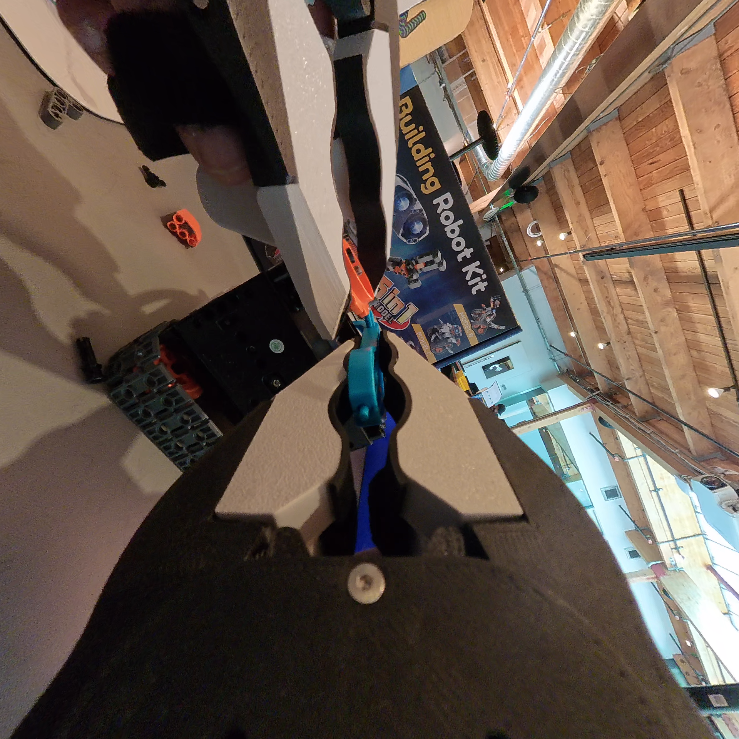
Is the spot at pixel x=34, y=290 more in the foreground than the spot at pixel x=86, y=580? Answer in JSON. Answer: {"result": false}
Would the spot at pixel x=260, y=458 be more than 0.03m from the camera in this shot? Answer in JSON. Answer: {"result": true}
Along the camera's depth axis, how much farther is the spot at pixel x=678, y=209 than the spot at pixel x=25, y=324 in m? No need to be exact. Answer in JSON. Answer: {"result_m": 3.07}
Are the camera and the spot at pixel x=549, y=145 less than 2.4m apart? Answer in JSON. Answer: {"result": false}
Using depth, how far is the spot at pixel x=722, y=30 from the spot at pixel x=25, y=324 in m? No need to be exact. Answer in JSON. Answer: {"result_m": 4.16}
How far away does the spot at pixel x=722, y=30 sit from the point where this was shot in m? No need to be exact. Answer in JSON. Answer: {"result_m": 2.22}
